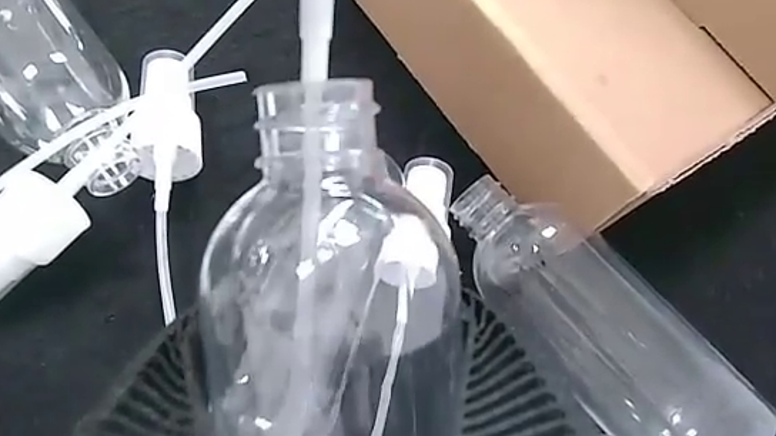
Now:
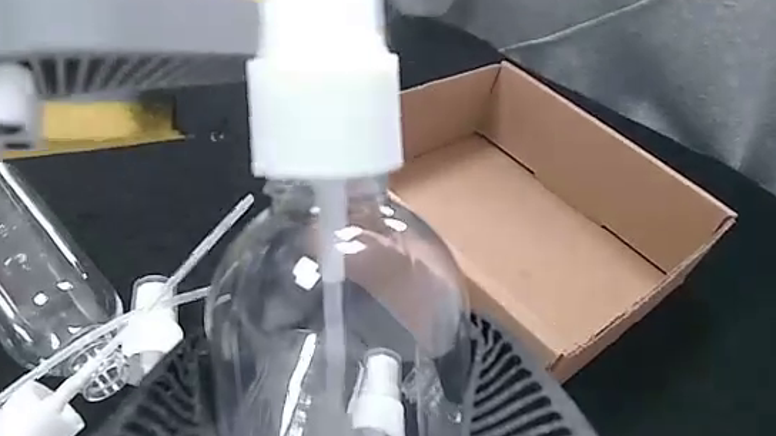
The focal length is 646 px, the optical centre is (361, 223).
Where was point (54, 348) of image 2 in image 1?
[53, 130]
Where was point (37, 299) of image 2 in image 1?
[27, 73]
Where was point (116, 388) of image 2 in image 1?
[125, 183]
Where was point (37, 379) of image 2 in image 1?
[35, 168]
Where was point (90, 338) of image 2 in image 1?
[93, 124]
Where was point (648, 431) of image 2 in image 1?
[713, 270]
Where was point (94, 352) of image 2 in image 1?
[99, 141]
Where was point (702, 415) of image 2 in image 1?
[774, 257]
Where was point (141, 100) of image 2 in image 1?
out of view
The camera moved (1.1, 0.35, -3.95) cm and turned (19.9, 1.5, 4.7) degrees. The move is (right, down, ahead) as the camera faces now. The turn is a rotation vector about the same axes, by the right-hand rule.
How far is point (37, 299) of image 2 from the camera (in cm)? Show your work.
In image 1: (27, 73)
Lens distortion: small
Corrected for the turn = (27, 73) rotated by (-19.9, -1.5, -4.7) degrees = (7, 328)
Shift in x = 7 - 37 = -30 px
Pixels from centre = 7 - 361 = -354 px
Depth = (focal length * move right - pixels from centre * move ahead) / shift = (646 * 1.1 - (-354) * (-3.95)) / (-30) = (710.6 - 1398.3) / (-30) = -687.7 / (-30) = 22.9 cm
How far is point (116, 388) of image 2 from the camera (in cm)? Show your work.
In image 1: (125, 183)
Lens distortion: small
Corrected for the turn = (125, 183) rotated by (-19.9, -1.5, -4.7) degrees = (101, 435)
Shift in y = 435 - 388 = 47 px
Pixels from centre = 435 - 223 = 212 px
Depth = (focal length * move down - pixels from centre * move ahead) / shift = (646 * 0.35 - 212 * (-3.95)) / 47 = (226.1 - (-837.4)) / 47 = 1063.5 / 47 = 22.6 cm
